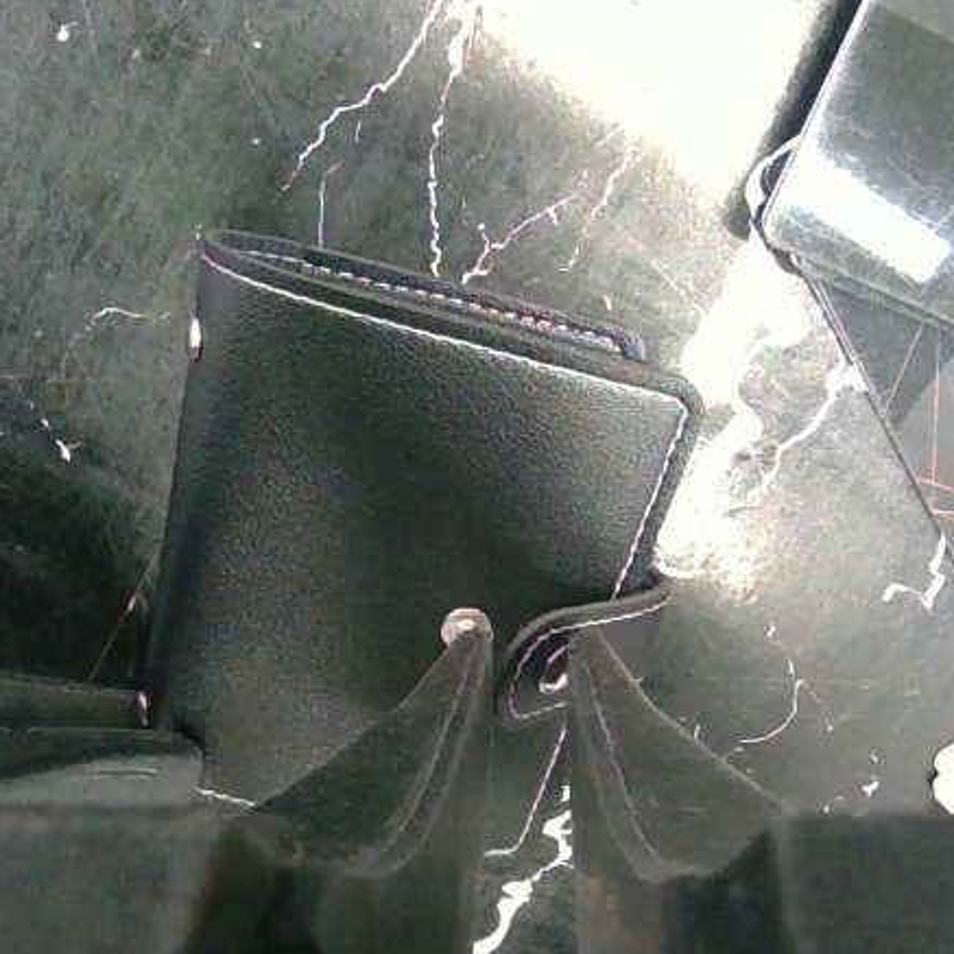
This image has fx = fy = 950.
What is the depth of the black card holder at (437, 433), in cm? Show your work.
Physical span ≈ 8.1 cm
Opposite edges: (170, 506), (655, 574)
Apparent span = √((655 − 170)² + (574 − 506)²) = 490 px
Depth = focal length × physical span / apparent span = 950 × 8.1 / 490 = 15.7 cm
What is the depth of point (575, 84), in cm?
14.6
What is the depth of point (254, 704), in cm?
16.8
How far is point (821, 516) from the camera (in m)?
0.176
